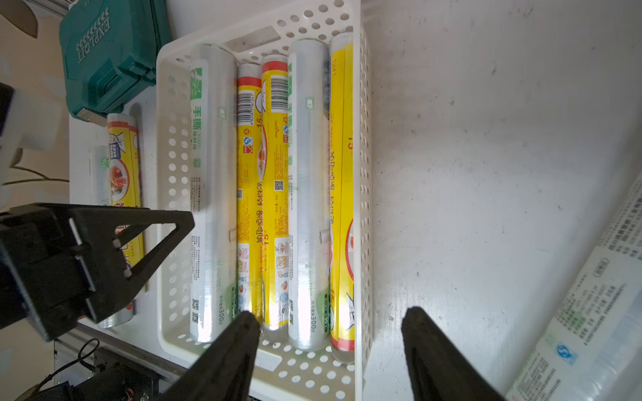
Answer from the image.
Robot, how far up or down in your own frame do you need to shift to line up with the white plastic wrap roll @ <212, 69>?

Move 0.095 meters up.

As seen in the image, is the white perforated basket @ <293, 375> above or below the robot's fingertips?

The white perforated basket @ <293, 375> appears below the robot's fingertips in the image.

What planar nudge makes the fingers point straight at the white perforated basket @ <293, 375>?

About 0.031 meters left and 0.158 meters down.

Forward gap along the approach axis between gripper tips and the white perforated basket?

0.063 meters ahead.

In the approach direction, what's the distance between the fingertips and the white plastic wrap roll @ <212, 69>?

0.216 meters more.

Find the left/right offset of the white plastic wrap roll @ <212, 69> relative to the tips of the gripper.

Something like 0.124 meters left.

